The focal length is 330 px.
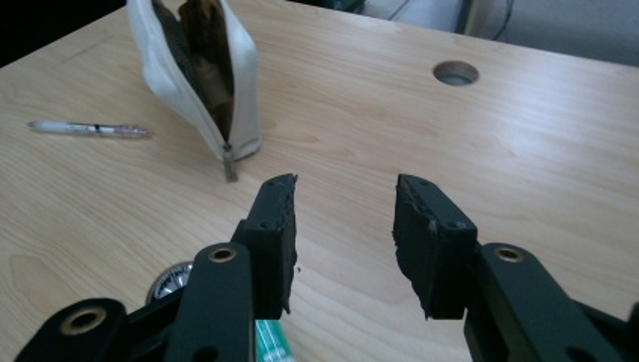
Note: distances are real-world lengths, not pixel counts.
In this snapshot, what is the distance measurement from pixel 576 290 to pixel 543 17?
1.534 metres

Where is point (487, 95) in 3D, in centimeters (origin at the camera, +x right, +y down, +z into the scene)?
(17.3, -8.7, 33.5)

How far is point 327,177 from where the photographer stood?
28.4 cm

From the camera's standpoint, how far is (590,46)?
4.135 feet

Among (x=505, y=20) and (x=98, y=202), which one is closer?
(x=98, y=202)

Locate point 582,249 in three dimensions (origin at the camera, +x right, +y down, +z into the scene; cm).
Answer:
(18.4, 4.8, 22.6)

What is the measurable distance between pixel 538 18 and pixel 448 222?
1681mm

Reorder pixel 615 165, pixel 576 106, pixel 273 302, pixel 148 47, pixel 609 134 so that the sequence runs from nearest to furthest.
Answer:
pixel 273 302 < pixel 148 47 < pixel 615 165 < pixel 609 134 < pixel 576 106

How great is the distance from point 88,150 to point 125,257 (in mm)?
148

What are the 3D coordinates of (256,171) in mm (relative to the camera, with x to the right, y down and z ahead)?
(-55, -9, 295)

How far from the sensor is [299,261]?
23.7 cm

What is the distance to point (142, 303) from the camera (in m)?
0.227

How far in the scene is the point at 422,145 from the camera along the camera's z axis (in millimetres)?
298

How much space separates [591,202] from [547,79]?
16.0 cm

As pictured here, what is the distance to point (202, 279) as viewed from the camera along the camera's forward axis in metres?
0.060

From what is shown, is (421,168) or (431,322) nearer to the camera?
(431,322)

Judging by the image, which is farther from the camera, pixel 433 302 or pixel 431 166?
pixel 431 166

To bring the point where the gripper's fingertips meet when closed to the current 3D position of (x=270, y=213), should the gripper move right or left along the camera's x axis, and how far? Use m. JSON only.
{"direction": "left", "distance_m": 0.020}

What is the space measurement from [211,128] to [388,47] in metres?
0.257

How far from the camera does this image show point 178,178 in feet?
0.974

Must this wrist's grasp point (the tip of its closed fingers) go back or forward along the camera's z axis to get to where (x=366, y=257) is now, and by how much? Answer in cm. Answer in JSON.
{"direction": "forward", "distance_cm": 12.3}

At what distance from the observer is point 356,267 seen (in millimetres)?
231

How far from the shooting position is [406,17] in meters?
1.783

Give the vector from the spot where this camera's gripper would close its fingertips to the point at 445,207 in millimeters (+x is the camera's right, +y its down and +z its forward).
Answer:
(22, 0, -34)

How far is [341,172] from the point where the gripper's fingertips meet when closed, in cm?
17.4

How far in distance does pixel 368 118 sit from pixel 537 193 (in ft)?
0.522

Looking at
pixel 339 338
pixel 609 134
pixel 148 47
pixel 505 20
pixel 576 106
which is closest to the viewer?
pixel 339 338
